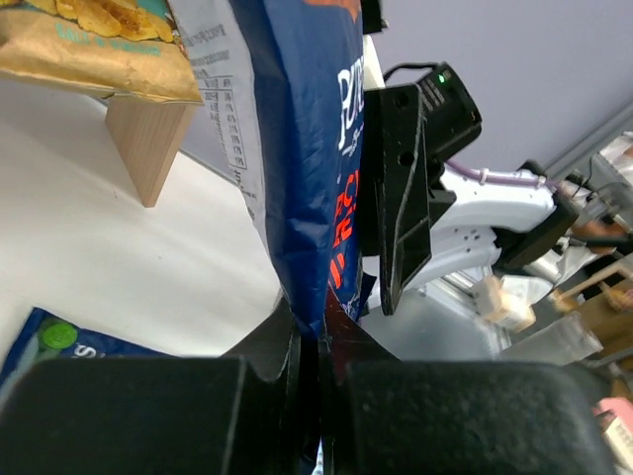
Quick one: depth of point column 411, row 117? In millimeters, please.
Somewhere near 208 mm.
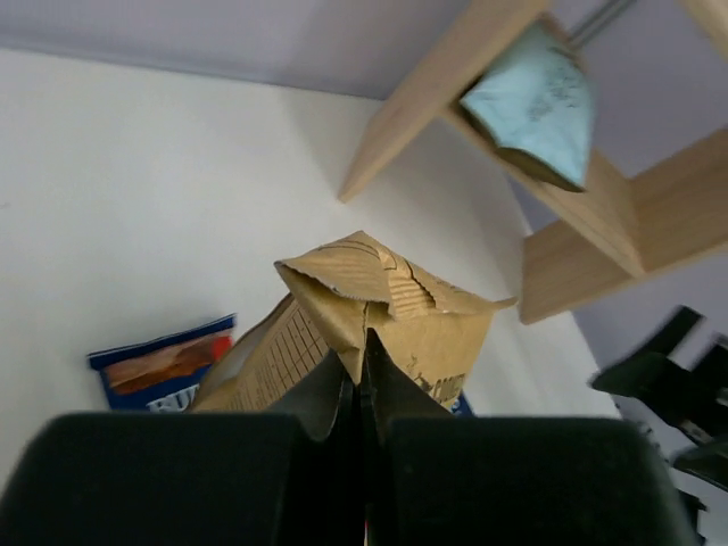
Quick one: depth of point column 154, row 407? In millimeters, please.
Somewhere near 384 mm.
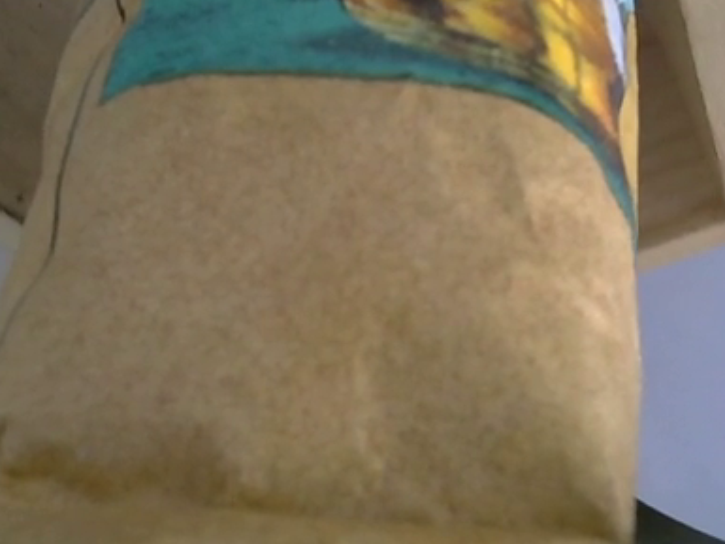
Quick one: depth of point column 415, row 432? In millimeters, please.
Somewhere near 68 mm.
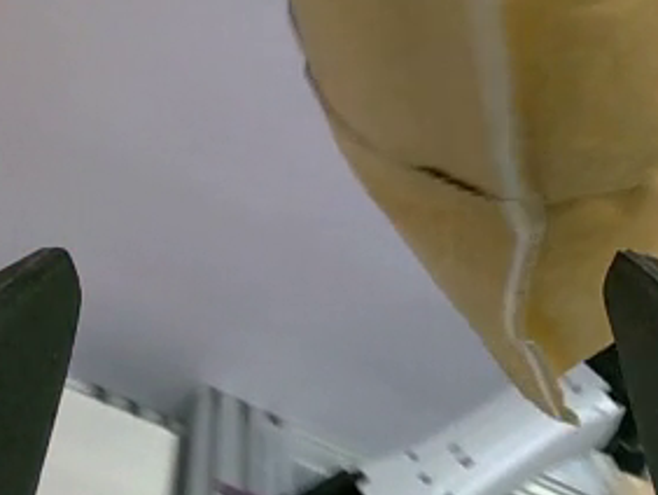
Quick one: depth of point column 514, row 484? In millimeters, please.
Somewhere near 569 mm.
